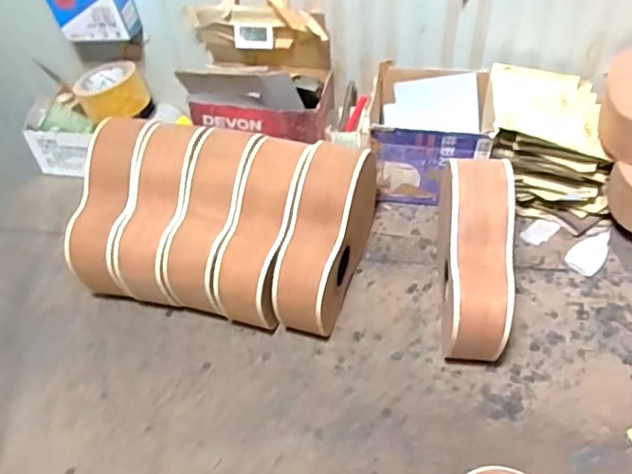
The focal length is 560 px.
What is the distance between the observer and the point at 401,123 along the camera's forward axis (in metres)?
0.909

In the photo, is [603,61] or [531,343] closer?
[531,343]

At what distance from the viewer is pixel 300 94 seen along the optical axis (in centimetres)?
78.2

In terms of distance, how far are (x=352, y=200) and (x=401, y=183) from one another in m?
0.193

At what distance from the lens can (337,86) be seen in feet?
2.942

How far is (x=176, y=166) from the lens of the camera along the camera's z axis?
2.352 feet

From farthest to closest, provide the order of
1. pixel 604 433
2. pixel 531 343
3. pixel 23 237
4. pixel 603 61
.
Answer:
pixel 23 237 → pixel 603 61 → pixel 531 343 → pixel 604 433

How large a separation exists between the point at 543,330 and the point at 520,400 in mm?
102

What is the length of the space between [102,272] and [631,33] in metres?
0.763

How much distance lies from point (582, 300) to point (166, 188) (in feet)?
1.823

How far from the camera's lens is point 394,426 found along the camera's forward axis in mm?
648

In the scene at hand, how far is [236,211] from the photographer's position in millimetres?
687

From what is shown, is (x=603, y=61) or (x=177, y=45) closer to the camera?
(x=603, y=61)

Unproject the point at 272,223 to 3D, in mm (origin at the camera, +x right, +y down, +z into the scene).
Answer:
(-53, -17, 683)

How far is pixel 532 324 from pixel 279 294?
327mm

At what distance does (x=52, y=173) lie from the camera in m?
0.952

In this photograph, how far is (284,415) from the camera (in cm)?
66.4

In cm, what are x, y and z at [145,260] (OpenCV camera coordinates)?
(-20.9, 2.8, 69.5)

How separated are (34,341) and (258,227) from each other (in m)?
0.346

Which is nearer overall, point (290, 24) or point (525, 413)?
point (525, 413)

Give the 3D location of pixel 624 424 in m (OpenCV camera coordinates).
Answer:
(0.345, 0.209, 0.626)

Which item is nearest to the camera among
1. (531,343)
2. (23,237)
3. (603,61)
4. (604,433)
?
(604,433)

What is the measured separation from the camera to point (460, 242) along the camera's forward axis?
0.632 m
